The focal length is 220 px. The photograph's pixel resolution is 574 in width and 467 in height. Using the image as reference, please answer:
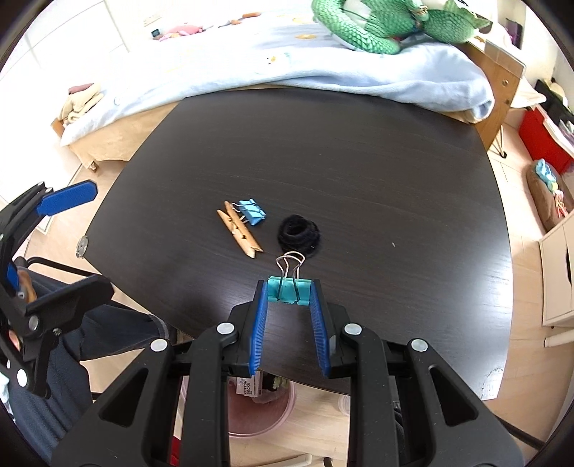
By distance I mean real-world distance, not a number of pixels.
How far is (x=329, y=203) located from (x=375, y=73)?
0.849 feet

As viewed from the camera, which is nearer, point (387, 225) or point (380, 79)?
point (387, 225)

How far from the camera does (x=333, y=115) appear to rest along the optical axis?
0.906 feet

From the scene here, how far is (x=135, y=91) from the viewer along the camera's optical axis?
1.419 feet

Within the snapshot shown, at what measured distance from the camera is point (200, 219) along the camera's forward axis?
0.23 meters

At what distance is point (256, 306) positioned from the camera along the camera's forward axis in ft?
0.31

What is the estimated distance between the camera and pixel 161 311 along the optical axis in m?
0.18

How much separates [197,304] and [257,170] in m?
0.16

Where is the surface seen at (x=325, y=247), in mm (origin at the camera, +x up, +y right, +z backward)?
(-13, 34, -190)

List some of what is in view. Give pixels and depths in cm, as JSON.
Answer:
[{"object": "blue binder clip", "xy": [253, 212], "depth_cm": 20.8}, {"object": "teal binder clip", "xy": [289, 289], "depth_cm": 12.3}, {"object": "wooden clothespin", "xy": [240, 230], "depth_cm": 19.6}, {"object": "dark table", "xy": [359, 162], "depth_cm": 22.9}]

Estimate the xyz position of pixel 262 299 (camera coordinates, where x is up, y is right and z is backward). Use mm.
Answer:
(-32, -11, -102)

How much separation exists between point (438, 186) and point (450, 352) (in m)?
0.17

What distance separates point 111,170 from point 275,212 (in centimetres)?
137.4

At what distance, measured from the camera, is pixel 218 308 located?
0.587ft

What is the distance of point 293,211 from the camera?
0.21 metres

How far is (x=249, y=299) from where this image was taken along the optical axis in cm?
17.9

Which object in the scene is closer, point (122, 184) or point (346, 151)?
point (346, 151)

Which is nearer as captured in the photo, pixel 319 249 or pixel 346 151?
pixel 319 249
